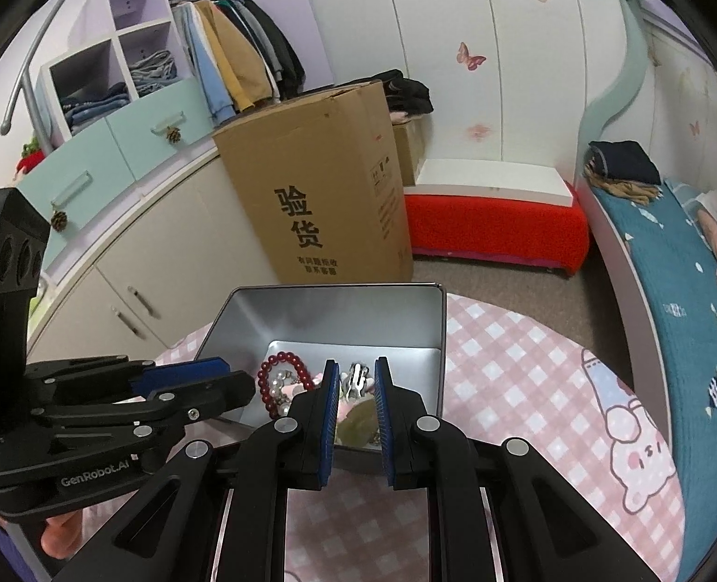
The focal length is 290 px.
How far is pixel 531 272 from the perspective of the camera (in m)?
1.131

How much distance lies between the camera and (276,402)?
19.1cm

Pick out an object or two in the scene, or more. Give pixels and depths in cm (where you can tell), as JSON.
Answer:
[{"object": "tin", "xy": [331, 290], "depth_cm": 17.3}, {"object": "small silver clip", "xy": [358, 381]}]

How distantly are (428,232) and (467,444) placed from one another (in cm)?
114.9

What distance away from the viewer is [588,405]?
0.137 metres

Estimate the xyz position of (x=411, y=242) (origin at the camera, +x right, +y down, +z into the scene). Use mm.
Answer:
(226, -211, 1220)

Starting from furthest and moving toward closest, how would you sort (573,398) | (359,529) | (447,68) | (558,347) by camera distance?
(447,68) > (558,347) > (573,398) > (359,529)

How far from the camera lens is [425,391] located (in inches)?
7.12

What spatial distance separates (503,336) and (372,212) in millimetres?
632

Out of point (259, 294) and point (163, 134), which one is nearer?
point (259, 294)

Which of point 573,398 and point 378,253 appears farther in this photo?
point 378,253

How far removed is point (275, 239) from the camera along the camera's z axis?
0.946 m

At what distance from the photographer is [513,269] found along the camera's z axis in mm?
1168

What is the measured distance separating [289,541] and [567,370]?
0.216 metres

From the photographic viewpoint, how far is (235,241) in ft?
2.958

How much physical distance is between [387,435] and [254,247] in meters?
1.009

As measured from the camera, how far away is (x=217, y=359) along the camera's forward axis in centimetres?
14.8

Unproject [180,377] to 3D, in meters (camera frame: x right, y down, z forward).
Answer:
(-0.096, 0.046, 0.129)
